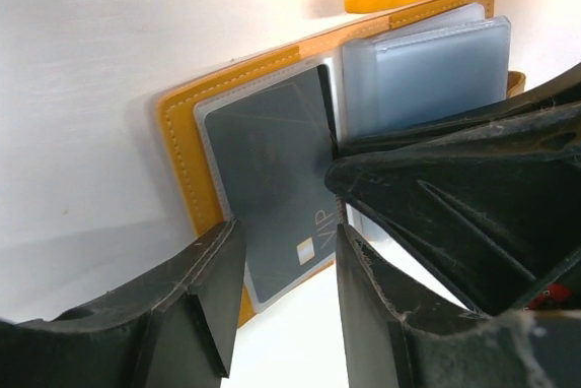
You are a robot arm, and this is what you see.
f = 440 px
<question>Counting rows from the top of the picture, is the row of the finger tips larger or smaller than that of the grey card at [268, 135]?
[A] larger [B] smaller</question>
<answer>[A]</answer>
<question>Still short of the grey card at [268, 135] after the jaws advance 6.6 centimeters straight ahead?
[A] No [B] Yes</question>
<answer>[A]</answer>
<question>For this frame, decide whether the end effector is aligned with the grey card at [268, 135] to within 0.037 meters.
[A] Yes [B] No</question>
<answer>[A]</answer>
